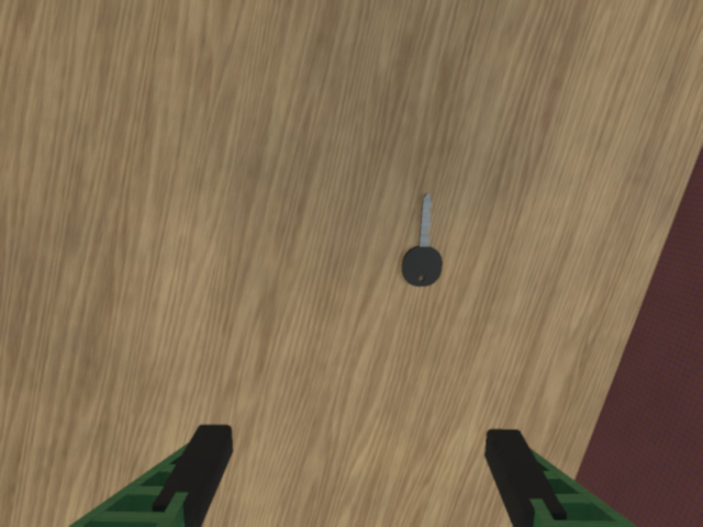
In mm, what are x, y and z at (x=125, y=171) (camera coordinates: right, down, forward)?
(-122, -50, 256)

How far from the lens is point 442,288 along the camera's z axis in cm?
30.9

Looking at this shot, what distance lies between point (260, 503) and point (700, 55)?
41.3 cm

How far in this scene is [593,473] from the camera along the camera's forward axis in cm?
75.7

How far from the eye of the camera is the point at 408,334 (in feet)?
1.021

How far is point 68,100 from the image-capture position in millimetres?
243

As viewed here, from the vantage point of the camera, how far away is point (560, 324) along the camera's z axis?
0.333 metres

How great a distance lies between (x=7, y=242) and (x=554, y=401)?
1.190 ft

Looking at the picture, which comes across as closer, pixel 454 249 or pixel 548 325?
pixel 454 249

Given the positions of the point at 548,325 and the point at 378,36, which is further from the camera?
the point at 548,325

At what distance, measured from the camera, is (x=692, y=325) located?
653 mm

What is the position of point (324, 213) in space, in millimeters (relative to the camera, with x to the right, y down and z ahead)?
(-16, -30, 282)

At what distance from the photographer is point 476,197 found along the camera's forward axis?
299mm

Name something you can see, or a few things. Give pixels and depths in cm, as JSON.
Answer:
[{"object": "key", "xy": [423, 254], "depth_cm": 29.7}]

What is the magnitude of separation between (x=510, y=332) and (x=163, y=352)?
22.6 cm

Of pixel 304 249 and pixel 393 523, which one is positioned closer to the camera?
pixel 304 249

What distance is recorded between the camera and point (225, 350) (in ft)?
0.948
